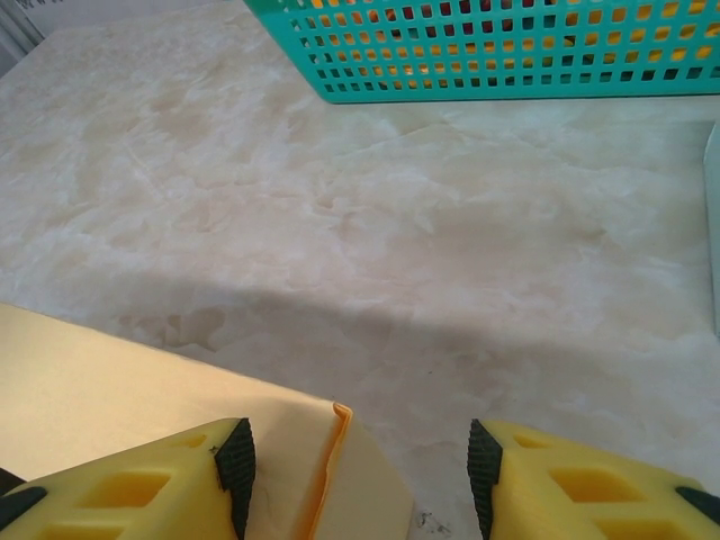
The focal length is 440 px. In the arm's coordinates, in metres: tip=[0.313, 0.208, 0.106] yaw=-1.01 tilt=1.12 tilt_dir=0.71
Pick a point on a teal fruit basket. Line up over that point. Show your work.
Teal fruit basket: pixel (361, 51)
Spot straight below the gripper: (372, 452)
Error right in the image ~ -0.012 m
Error up in the image ~ 0.254 m
Image right, in the arm's axes = (cos(yaw), sin(yaw)) = (cos(-1.01), sin(-1.01)) = (0.532, -0.847)
Image up, in the arm's axes = (-sin(yaw), cos(yaw)) = (0.847, 0.532)
Move = error right * image right + error up * image up = -0.012 * (0.532, -0.847) + 0.254 * (0.847, 0.532) = (0.209, 0.145) m
Target = tip + move = (0.313, 0.208) + (0.209, 0.145) = (0.522, 0.353) m
Length of the move = sqrt(0.209**2 + 0.145**2) = 0.254 m
Lined up already (within 0.02 m)? 0.254 >= 0.02, so no
